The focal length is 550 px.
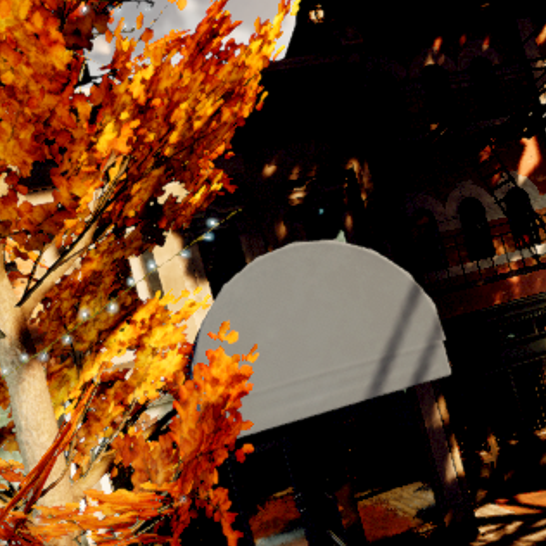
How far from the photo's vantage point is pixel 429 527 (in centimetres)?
775

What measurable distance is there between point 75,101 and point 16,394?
80.8 inches

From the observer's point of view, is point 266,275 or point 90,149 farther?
point 266,275

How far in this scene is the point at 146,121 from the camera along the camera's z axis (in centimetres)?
389

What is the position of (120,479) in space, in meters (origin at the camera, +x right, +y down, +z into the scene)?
(-2.07, 2.82, 7.21)

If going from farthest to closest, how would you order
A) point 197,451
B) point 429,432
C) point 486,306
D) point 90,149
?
point 486,306, point 429,432, point 90,149, point 197,451

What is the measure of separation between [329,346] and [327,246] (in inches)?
29.9

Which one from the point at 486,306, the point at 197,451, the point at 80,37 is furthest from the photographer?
the point at 486,306

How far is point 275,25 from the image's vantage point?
4423 millimetres

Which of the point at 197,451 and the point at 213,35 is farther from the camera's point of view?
the point at 213,35

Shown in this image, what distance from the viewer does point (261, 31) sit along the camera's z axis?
4.33 meters

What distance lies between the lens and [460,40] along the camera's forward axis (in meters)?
10.9

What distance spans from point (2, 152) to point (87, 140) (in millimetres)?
479

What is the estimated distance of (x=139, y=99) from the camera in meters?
3.67

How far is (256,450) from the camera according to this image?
904 centimetres

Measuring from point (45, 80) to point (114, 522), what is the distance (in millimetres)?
2279

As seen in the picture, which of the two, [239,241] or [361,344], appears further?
[239,241]

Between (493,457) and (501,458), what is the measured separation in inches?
7.9

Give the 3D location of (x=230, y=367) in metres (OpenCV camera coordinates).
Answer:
(-0.23, 0.55, 3.09)

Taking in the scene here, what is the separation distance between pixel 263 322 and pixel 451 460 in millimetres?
5531

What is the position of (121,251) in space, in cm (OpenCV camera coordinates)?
(-127, -14, 481)

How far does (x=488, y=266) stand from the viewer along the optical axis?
392 inches

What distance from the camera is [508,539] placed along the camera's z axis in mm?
7494
